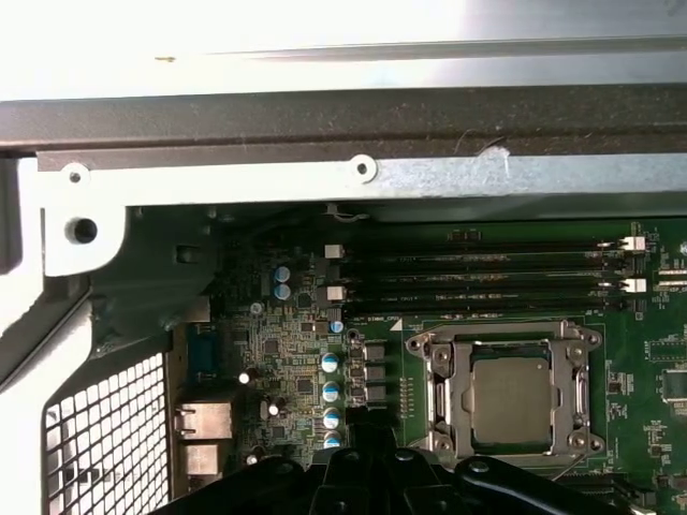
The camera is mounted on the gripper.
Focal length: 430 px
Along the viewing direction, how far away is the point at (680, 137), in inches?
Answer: 2.9
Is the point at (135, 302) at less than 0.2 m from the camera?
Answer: Yes.
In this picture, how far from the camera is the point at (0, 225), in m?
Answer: 0.074
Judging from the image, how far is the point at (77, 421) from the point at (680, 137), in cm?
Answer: 16.3
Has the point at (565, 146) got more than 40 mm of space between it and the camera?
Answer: Yes.
